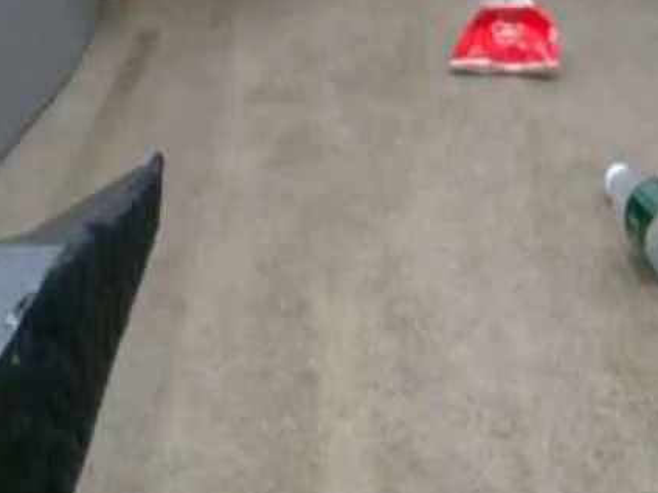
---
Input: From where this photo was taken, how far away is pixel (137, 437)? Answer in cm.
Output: 67.4 centimeters
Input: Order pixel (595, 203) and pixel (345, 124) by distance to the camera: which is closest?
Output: pixel (595, 203)
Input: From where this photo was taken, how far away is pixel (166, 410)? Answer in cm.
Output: 69.3 centimeters
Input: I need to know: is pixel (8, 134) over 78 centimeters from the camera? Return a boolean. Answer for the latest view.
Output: true
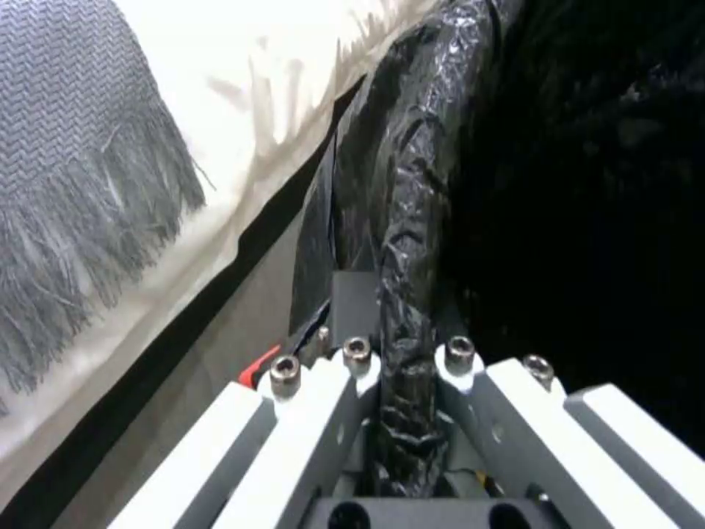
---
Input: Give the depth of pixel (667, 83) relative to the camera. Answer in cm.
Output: 15.2 centimeters
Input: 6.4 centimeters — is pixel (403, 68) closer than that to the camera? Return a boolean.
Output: false
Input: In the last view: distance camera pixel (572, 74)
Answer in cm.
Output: 15.3 centimeters
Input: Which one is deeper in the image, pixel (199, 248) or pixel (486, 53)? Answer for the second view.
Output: pixel (199, 248)
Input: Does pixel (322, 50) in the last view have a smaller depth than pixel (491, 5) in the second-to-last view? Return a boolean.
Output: true
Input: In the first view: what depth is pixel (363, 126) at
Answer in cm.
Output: 105.9 centimeters
